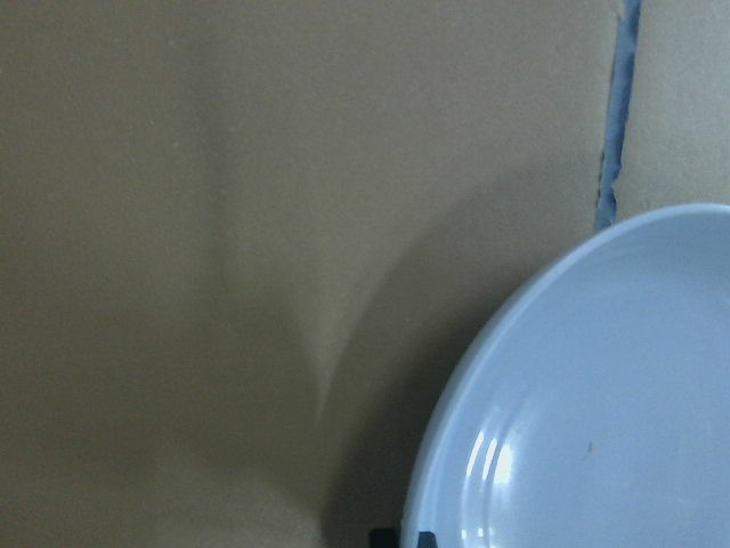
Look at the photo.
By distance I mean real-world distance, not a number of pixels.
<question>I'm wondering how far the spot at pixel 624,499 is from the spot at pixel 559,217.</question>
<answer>10.3 centimetres</answer>
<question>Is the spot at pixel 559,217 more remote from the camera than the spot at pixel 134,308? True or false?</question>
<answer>True</answer>
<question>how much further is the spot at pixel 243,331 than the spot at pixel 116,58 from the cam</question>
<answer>2.0 centimetres</answer>
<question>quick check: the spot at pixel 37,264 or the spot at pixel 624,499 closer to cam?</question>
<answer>The spot at pixel 37,264</answer>
